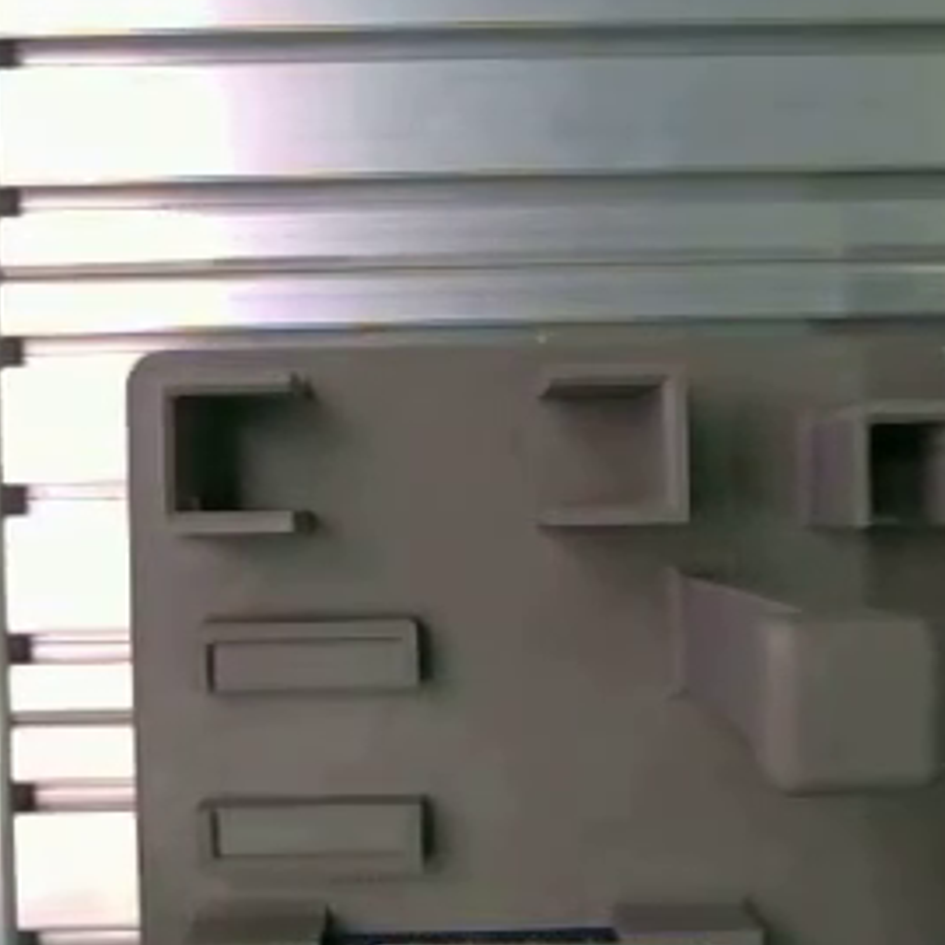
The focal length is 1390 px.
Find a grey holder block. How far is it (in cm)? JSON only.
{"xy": [827, 694], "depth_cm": 22.7}
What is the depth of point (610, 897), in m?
0.37
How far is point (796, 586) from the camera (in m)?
0.37
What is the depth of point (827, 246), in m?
0.37
